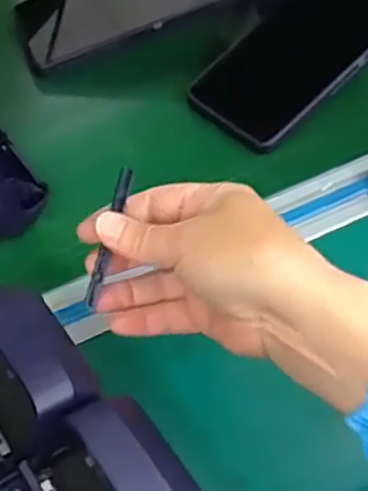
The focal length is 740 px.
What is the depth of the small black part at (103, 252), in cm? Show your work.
Endpoints: (129, 167), (88, 308)
Real size: about 7.4 cm
Size in pixels = sqrt((129 - 88)^2 + (308 - 167)^2) = 147 px
Distance from the camera = focal length * real size / size in pixels = 740 * 7.4 / 147 = 37.3 cm
